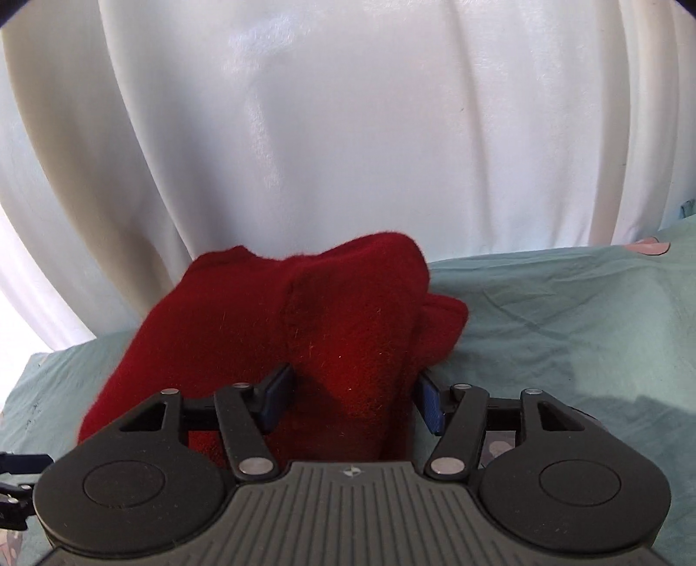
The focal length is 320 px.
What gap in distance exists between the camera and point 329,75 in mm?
229

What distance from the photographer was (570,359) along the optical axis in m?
0.205

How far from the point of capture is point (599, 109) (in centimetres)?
21.4

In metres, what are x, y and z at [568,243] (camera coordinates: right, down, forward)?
(0.266, -0.057, 0.327)

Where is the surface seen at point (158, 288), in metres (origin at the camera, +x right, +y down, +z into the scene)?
(-0.266, -0.003, 0.387)

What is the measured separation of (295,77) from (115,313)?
0.464 meters

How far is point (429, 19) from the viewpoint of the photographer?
18.9 centimetres

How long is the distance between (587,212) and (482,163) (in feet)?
0.507

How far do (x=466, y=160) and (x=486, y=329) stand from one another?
15.9cm

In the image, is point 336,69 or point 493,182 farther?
point 493,182

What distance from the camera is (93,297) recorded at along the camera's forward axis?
419 millimetres

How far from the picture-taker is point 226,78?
224mm

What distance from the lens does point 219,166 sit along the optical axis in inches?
11.21

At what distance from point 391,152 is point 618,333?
0.262 m

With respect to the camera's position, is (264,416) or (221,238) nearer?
(264,416)

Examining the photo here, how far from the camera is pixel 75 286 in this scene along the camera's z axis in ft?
1.319

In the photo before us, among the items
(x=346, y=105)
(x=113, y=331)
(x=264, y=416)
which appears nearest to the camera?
(x=264, y=416)

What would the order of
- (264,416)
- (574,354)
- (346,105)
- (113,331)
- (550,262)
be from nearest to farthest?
(264,416)
(574,354)
(346,105)
(550,262)
(113,331)

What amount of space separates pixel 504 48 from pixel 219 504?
0.332 m

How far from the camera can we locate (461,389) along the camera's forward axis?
89 millimetres

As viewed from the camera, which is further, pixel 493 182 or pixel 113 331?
pixel 113 331

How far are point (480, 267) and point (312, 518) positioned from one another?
1.039 feet

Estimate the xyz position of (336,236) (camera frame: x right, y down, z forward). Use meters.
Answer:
(-0.017, -0.059, 0.345)
